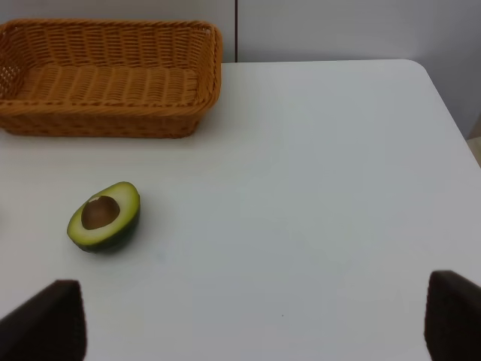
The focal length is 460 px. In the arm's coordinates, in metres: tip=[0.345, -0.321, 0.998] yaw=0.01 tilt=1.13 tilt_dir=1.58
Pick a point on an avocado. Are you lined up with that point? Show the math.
Avocado: at (106, 216)
Where the gripper would land, going straight down: below the image
Gap right in the image ~ -0.119 m
Gap up in the image ~ 0.206 m
Image right, in the arm's axes = (cos(yaw), sin(yaw)) = (cos(0.01), sin(0.01)) = (1.000, 0.010)
Image up, in the arm's axes = (-sin(yaw), cos(yaw)) = (-0.010, 1.000)
Move = gap right * image right + gap up * image up = -0.119 * (1.000, 0.010) + 0.206 * (-0.010, 1.000) = (-0.121, 0.205) m
Target = tip + move = (0.345, -0.321) + (-0.121, 0.205) = (0.224, -0.116) m
Distance to move = sqrt((-0.121)**2 + 0.205**2) = 0.238 m
Lined up (within 0.02 m)? 0.238 >= 0.02, so no
